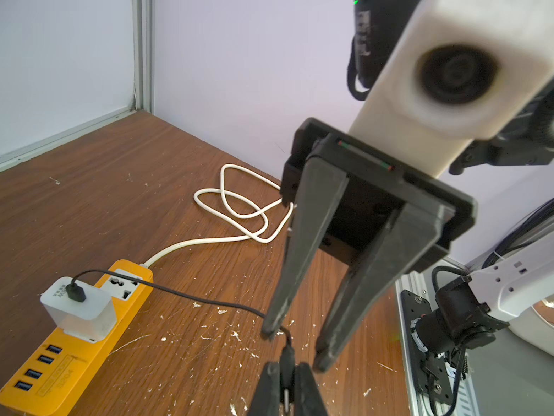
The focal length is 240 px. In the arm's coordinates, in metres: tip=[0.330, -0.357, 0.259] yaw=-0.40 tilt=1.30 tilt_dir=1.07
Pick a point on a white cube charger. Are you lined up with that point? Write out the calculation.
White cube charger: at (88, 318)
Where the gripper would land if lowered straight down: (284, 367)
Gap right in the picture ≈ -0.136 m
Gap up in the picture ≈ 0.075 m
Picture right, in the arm's axes = (cos(yaw), sin(yaw)) = (cos(-0.40), sin(-0.40)) = (0.921, -0.389)
Picture up, in the arm's axes = (-sin(yaw), cos(yaw)) = (0.389, 0.921)
Move = gap right × picture right + gap up × picture up = -0.136 × (0.921, -0.389) + 0.075 × (0.389, 0.921) = (-0.096, 0.122) m
Target = tip + move = (0.330, -0.357) + (-0.096, 0.122) = (0.234, -0.235) m
Length of the move = √((-0.096)² + 0.122²) = 0.155 m
Lined up (within 0.02 m)? 0.155 ≥ 0.02, so no
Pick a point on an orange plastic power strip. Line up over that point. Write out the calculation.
Orange plastic power strip: at (43, 391)
Where the gripper would land if lowered straight down: (284, 367)
Gap right in the picture ≈ -0.158 m
Gap up in the picture ≈ 0.030 m (measured parallel to the ground, though from here the point appears below the landing spot)
Picture right, in the arm's axes = (cos(yaw), sin(yaw)) = (cos(-0.40), sin(-0.40)) = (0.921, -0.389)
Picture up, in the arm's axes = (-sin(yaw), cos(yaw)) = (0.389, 0.921)
Move = gap right × picture right + gap up × picture up = -0.158 × (0.921, -0.389) + 0.030 × (0.389, 0.921) = (-0.134, 0.089) m
Target = tip + move = (0.330, -0.357) + (-0.134, 0.089) = (0.196, -0.268) m
Length of the move = √((-0.134)² + 0.089²) = 0.161 m
Lined up to begin with (within 0.02 m)? 0.161 ≥ 0.02, so no
